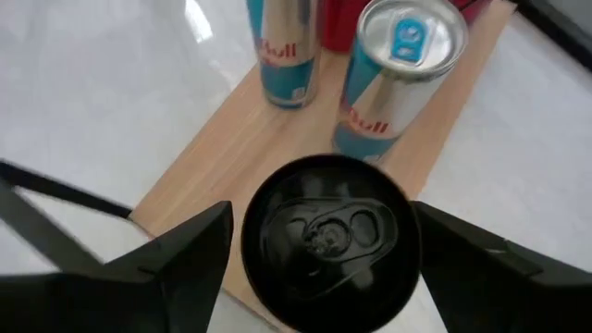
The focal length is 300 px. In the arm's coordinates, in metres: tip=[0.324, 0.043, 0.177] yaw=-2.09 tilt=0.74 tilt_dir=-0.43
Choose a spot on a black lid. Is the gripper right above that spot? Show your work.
Black lid: pixel (326, 230)
Going straight down, the gripper lands at: (323, 217)
Error right in the picture ≈ 0.001 m
Error up in the picture ≈ -0.005 m
Picture right, in the arm's axes = (cos(yaw), sin(yaw)) = (cos(-2.09), sin(-2.09)) = (-0.496, -0.868)
Picture up, in the arm's axes = (-sin(yaw), cos(yaw)) = (0.868, -0.496)
Move = error right × picture right + error up × picture up = 0.001 × (-0.496, -0.868) + (-0.005) × (0.868, -0.496) = (-0.005, 0.002) m
New position = tip + move = (0.324, 0.043) + (-0.005, 0.002) = (0.319, 0.045) m
Distance to move = √((-0.005)² + 0.002²) = 0.005 m
Lined up (within 0.02 m)? 0.005 < 0.02, so yes
